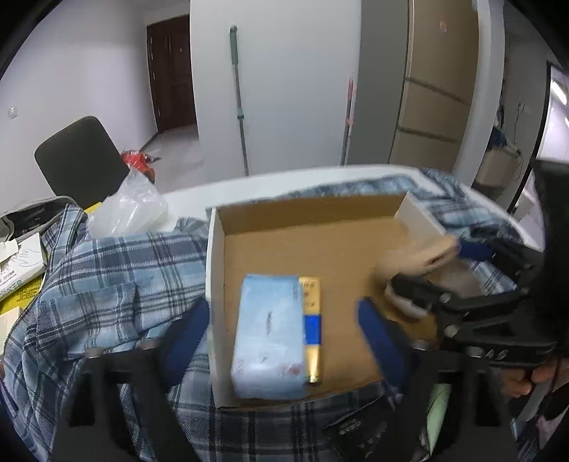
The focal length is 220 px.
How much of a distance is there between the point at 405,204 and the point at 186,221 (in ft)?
0.904

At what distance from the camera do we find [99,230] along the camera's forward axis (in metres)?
0.183

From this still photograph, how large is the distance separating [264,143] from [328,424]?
1338 millimetres

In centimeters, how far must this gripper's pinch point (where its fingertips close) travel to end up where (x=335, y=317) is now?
7.2

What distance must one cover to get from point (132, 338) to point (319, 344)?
0.152 m

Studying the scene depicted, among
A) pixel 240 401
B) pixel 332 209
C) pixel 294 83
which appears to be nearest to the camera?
pixel 240 401

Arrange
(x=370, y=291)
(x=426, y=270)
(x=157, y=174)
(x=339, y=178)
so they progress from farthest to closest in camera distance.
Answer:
(x=157, y=174), (x=339, y=178), (x=370, y=291), (x=426, y=270)

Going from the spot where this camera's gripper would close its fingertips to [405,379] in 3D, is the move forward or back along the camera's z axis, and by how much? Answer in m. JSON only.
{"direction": "back", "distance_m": 0.072}

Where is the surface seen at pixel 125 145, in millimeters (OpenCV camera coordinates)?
(-2049, -1217, 2060)

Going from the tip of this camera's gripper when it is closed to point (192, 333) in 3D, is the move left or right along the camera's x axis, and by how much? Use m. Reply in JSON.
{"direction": "left", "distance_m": 0.044}

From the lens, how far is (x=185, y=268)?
19.1cm

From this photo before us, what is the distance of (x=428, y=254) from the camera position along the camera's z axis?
13.9cm

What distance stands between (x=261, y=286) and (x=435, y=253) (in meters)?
0.133

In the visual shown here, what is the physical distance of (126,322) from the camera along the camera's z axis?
0.449ft

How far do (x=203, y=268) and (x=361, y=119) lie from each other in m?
1.292

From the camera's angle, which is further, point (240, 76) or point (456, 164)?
point (456, 164)

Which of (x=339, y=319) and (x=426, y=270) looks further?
(x=339, y=319)

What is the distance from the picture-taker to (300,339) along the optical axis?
0.399 feet

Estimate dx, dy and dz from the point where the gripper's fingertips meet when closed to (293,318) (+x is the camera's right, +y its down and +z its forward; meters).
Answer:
(0.006, 0.015, 0.001)

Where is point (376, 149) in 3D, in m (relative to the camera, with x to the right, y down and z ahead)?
(0.499, -0.492, 1.043)

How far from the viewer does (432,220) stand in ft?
0.709

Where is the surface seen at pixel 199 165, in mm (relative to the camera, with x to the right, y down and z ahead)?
(-902, -793, 2115)

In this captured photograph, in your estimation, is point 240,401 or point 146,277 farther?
point 146,277

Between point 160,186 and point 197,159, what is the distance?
58.7cm

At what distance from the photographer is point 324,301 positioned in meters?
0.189

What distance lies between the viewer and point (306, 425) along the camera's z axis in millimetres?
115

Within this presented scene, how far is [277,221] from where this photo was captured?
0.244m
